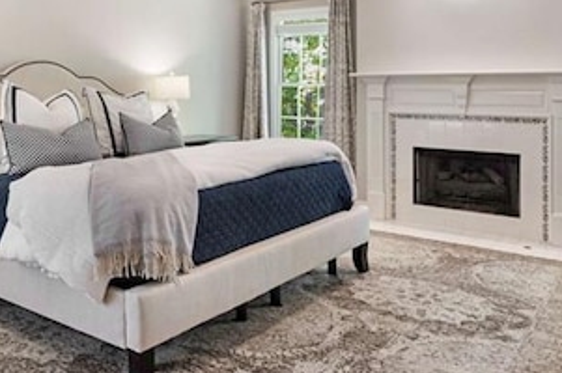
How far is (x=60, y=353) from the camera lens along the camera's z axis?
277 centimetres

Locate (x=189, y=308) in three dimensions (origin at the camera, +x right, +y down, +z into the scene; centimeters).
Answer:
(-41, 53, 259)

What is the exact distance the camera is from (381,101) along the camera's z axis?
5.59m

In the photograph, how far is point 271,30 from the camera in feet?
21.0

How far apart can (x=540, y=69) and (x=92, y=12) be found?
3839 mm

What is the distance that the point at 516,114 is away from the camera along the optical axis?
16.4ft

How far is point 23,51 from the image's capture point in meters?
4.26

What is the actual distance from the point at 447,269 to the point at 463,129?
1.58 m

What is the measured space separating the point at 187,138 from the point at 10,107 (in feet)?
6.28

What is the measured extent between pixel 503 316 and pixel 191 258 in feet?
6.04

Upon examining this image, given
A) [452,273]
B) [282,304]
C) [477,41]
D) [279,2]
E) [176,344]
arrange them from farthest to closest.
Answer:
1. [279,2]
2. [477,41]
3. [452,273]
4. [282,304]
5. [176,344]

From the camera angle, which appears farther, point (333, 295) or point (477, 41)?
point (477, 41)

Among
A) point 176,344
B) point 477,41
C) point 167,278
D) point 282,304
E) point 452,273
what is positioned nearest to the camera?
point 167,278

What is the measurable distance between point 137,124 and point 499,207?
10.6 ft

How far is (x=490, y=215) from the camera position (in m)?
5.25

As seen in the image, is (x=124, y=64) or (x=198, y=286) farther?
(x=124, y=64)

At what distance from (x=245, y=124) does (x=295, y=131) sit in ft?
1.94

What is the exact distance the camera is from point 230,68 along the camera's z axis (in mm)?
6468

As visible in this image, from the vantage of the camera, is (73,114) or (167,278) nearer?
(167,278)

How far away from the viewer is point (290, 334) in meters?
3.06

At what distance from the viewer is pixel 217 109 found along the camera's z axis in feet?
21.0

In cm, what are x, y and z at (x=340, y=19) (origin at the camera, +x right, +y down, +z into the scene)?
(61, -175, 581)

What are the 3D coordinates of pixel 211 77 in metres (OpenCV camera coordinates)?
(-0.78, -1.23, 6.22)
